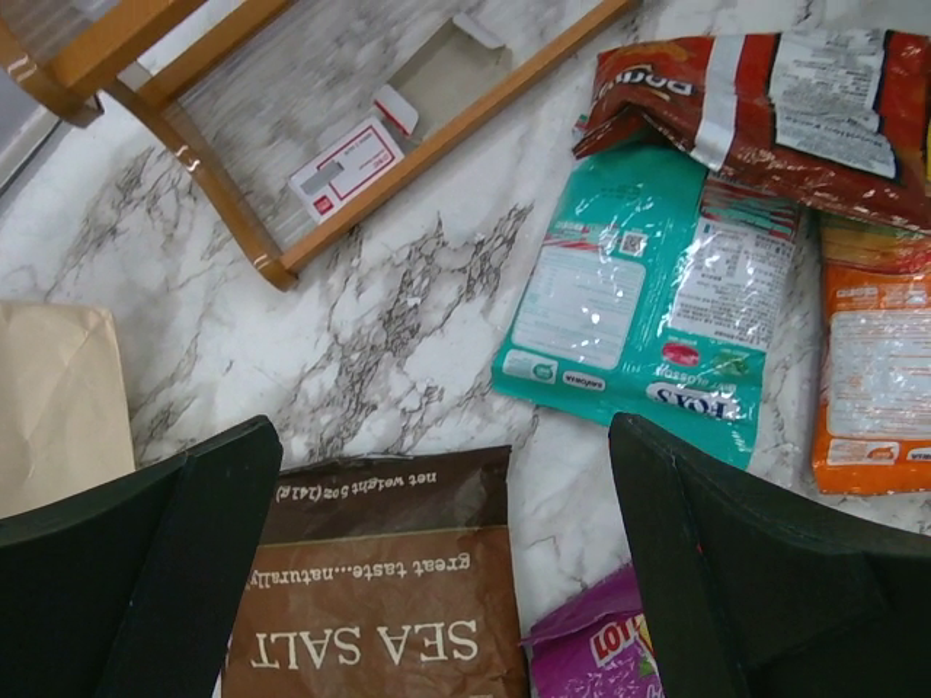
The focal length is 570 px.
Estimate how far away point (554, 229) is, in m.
0.315
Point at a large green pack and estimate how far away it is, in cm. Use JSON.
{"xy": [648, 311], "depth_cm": 29.1}
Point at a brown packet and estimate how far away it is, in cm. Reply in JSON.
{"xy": [380, 595], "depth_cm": 27.8}
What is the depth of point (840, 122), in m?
0.266
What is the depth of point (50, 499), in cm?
28.7
